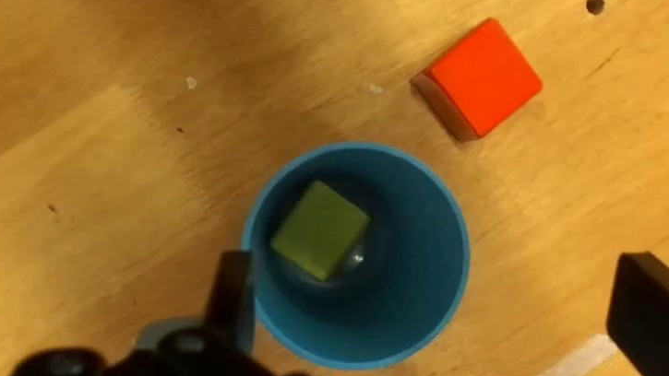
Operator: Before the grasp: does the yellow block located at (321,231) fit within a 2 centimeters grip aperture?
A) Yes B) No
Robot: B
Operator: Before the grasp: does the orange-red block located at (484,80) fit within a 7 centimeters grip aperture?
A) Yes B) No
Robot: A
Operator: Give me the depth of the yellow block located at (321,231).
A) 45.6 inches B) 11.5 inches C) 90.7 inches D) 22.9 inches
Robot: B
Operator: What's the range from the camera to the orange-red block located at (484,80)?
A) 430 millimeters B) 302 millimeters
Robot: B
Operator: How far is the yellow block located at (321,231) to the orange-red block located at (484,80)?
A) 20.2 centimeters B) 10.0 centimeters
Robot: B
